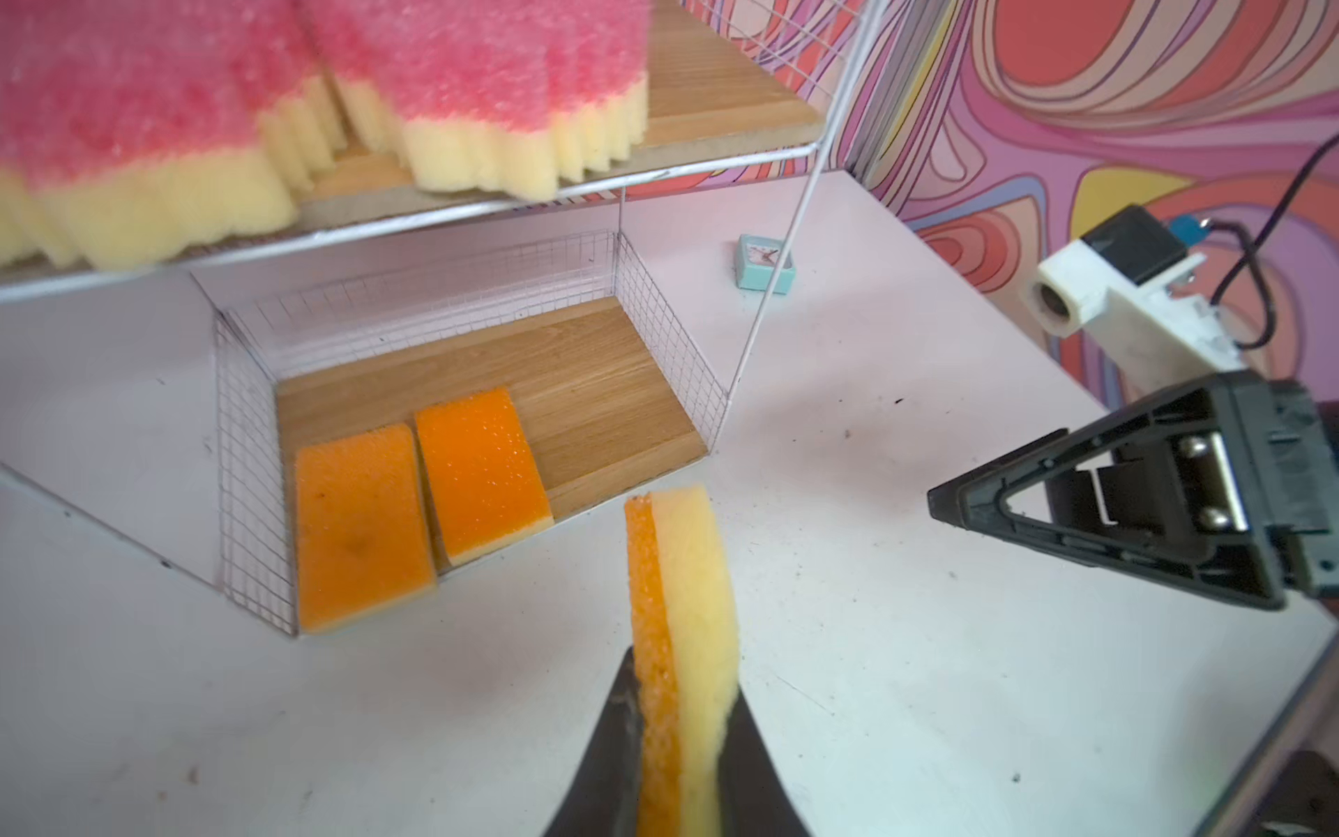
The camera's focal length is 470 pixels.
Query: Starting your eye at the orange sponge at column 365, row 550 in the image and moving it to the orange underside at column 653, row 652, does your gaze move right or left?
Result: right
Query: Would the claim 'the orange underside sits to the left of the orange sponge from the camera's view' be accurate?
Result: no
Query: Suppose a radar at the camera lens pinged once. Would the echo off the orange underside arrive after the echo off the orange sponge?
Result: no
